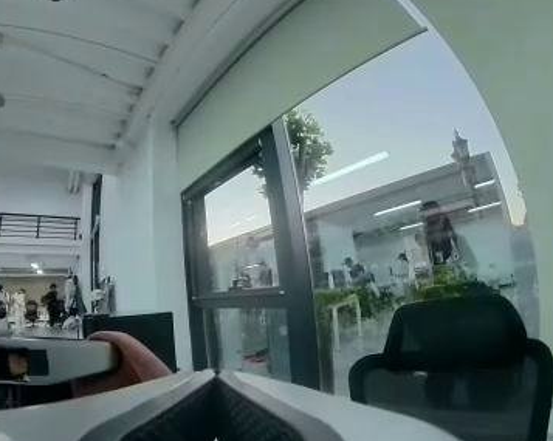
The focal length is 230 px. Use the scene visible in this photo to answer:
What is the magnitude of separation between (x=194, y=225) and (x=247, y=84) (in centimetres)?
103.5

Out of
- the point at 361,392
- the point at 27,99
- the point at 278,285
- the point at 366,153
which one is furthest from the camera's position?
the point at 27,99

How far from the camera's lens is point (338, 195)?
3.268 ft

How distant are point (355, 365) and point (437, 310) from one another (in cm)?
25.9

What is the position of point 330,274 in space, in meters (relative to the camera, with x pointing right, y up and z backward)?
(0.240, -0.230, -1.011)

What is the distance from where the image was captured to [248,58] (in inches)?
52.60

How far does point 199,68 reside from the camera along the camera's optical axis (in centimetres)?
148.6

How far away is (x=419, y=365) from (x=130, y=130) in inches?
104.53

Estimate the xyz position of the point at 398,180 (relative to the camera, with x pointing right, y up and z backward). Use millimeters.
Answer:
(446, 151, -844)

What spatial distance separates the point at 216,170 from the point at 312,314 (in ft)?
3.389

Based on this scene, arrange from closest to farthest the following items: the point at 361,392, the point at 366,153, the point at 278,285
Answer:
the point at 361,392 → the point at 366,153 → the point at 278,285

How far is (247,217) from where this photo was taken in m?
1.366

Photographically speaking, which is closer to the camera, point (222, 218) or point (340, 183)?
point (340, 183)

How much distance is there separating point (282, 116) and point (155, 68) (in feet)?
4.295

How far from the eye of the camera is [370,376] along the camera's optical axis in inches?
20.97

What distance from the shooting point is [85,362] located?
0.370ft

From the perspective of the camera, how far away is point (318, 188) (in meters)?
1.065

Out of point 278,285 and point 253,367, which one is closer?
point 278,285

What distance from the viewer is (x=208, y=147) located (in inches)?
59.42

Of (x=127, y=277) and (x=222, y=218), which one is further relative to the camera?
(x=127, y=277)

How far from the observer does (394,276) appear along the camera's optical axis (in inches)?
32.94

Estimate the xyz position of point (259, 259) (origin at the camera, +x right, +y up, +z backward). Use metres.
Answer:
(-0.090, -0.211, -1.269)

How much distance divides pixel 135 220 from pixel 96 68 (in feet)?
4.417
